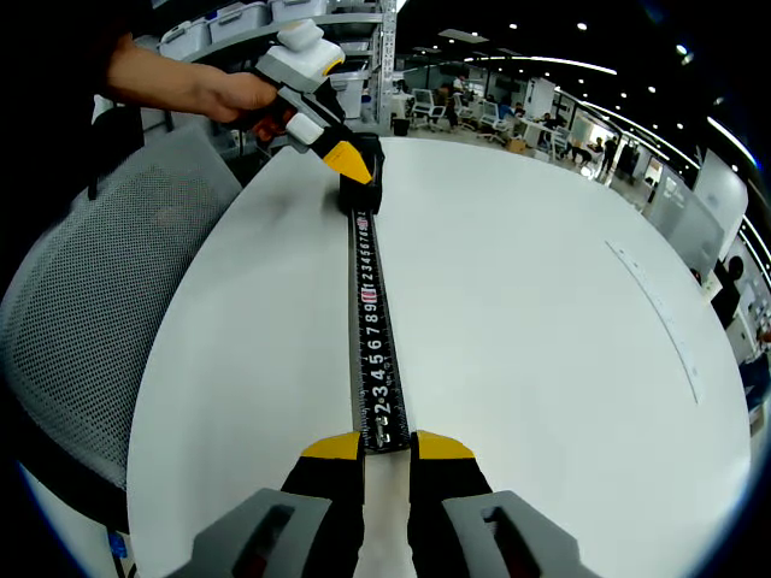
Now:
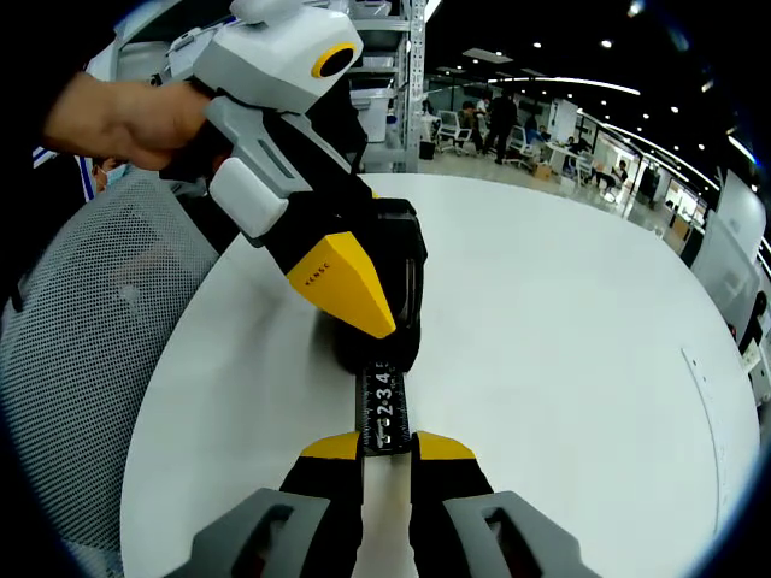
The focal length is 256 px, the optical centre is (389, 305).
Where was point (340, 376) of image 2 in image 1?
[339, 220]
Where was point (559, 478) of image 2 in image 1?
[481, 266]
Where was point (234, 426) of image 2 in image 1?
[274, 246]
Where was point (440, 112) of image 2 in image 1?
[414, 90]
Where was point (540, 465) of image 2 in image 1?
[465, 256]
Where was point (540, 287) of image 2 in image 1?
[468, 189]
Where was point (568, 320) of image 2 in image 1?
[487, 204]
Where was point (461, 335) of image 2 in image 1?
[410, 203]
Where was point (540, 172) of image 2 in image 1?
[514, 146]
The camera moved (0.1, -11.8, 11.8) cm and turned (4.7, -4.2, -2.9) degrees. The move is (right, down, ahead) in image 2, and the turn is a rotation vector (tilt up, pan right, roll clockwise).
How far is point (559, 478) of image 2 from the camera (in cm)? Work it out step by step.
In image 1: (481, 266)
Lens distortion: too large to triangulate
Depth by eye: about 10.1 cm
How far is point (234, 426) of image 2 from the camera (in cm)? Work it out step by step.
In image 1: (274, 246)
Lens distortion: too large to triangulate
Depth by eye: about 12.2 cm
